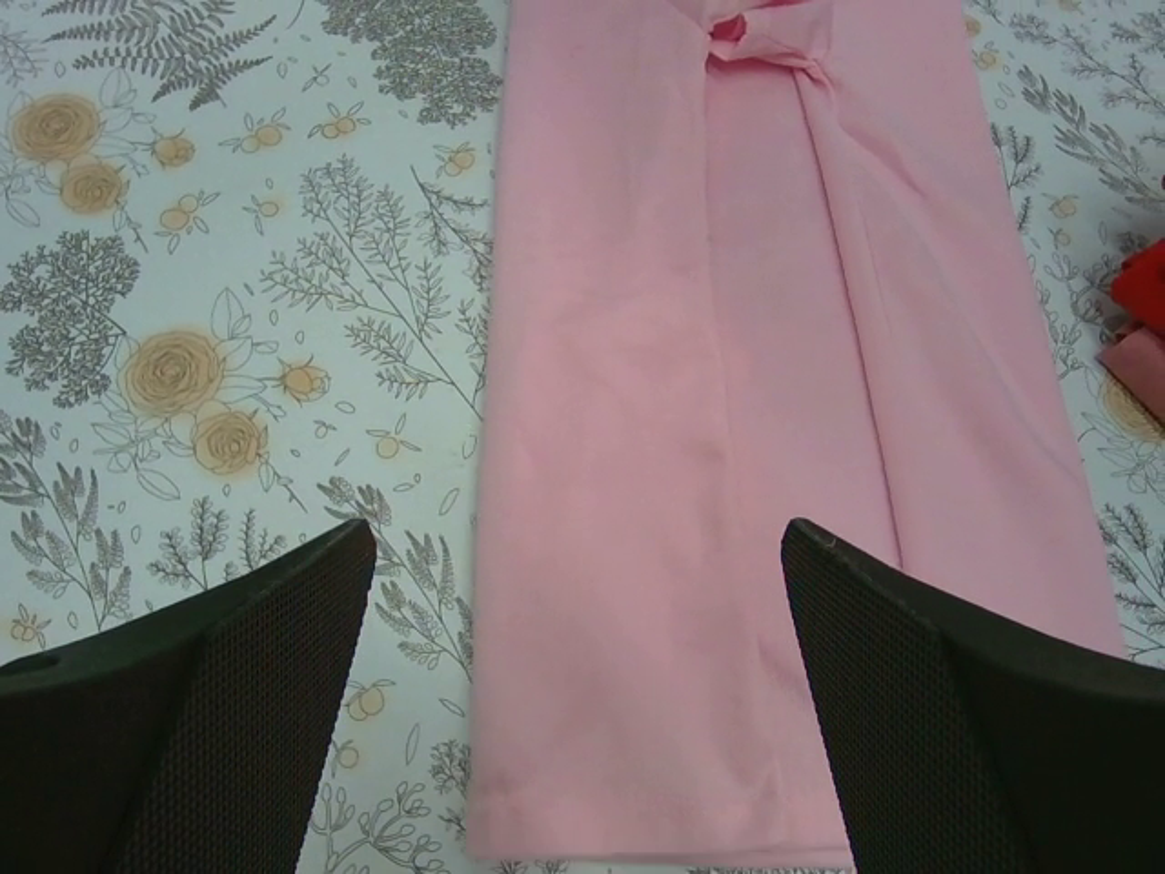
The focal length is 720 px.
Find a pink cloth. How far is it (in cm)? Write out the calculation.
Location: (767, 314)
Edges: (486, 433), (1069, 433)
Size in the image = 1069 - 486 = 583 px
Real size ≈ 26.0 cm
Distance from the camera = focal length · real size / size in the image = 720 · 26.0 / 583 = 32.1 cm
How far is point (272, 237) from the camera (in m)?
0.324
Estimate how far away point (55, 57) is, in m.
0.348
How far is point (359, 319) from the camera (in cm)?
31.3
